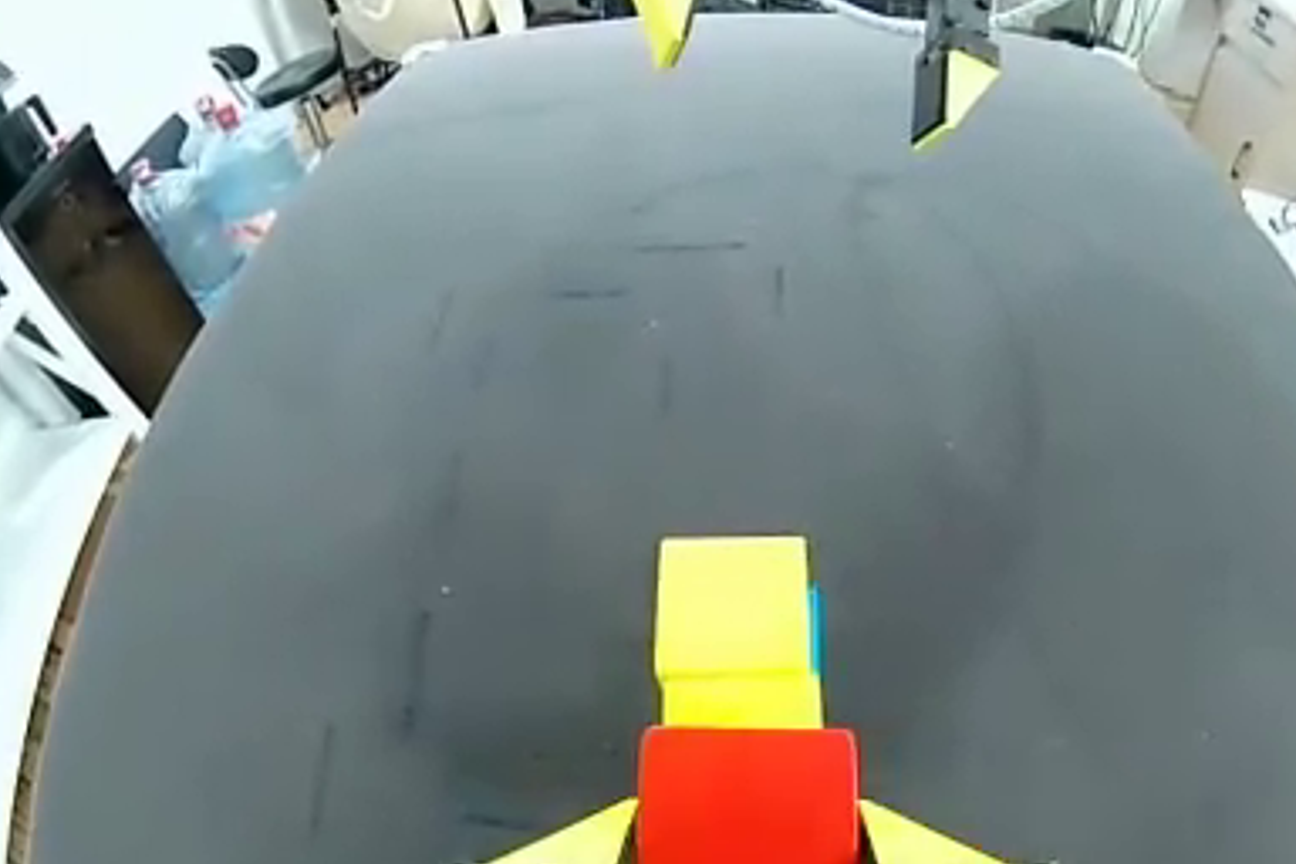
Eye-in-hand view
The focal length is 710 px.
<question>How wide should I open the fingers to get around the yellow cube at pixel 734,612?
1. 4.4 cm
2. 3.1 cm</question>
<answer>2</answer>
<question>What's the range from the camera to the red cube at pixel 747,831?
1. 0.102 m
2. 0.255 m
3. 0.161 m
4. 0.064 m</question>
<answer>1</answer>
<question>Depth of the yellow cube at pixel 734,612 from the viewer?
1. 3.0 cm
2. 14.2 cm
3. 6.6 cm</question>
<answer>2</answer>
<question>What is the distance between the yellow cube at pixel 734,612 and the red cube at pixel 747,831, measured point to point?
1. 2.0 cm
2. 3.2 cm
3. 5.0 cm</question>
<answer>3</answer>
